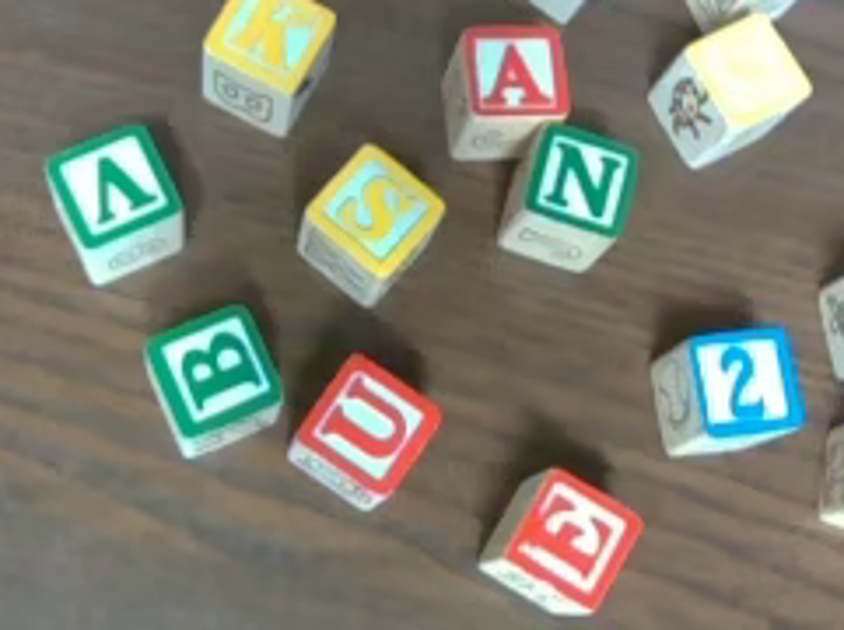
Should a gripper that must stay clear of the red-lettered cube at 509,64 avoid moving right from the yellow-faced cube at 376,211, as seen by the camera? Yes
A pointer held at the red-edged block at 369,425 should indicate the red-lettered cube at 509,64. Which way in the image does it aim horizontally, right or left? Right
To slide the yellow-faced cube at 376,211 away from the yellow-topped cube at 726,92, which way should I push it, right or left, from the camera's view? Left
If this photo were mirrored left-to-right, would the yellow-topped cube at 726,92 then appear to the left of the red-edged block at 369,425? Yes
